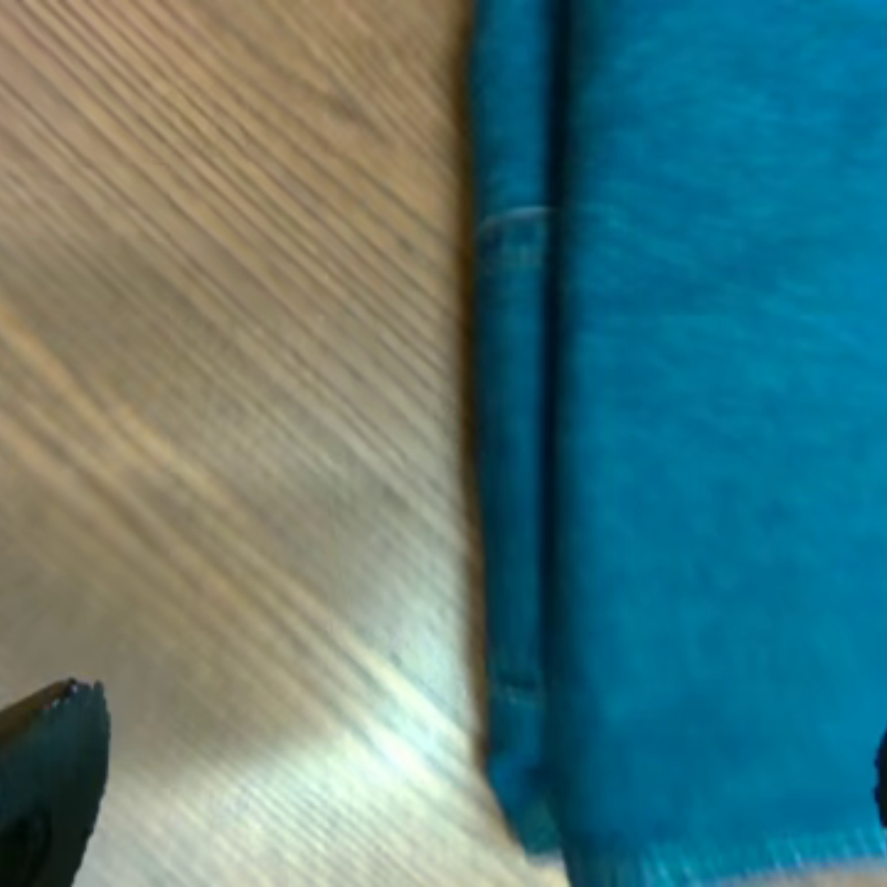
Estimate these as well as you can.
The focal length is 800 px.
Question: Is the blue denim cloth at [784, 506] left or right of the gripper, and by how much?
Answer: Just about 8.7 centimetres right.

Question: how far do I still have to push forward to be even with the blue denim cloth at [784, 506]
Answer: Still 13.1 centimetres.

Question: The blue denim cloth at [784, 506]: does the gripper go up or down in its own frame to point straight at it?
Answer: Go down.

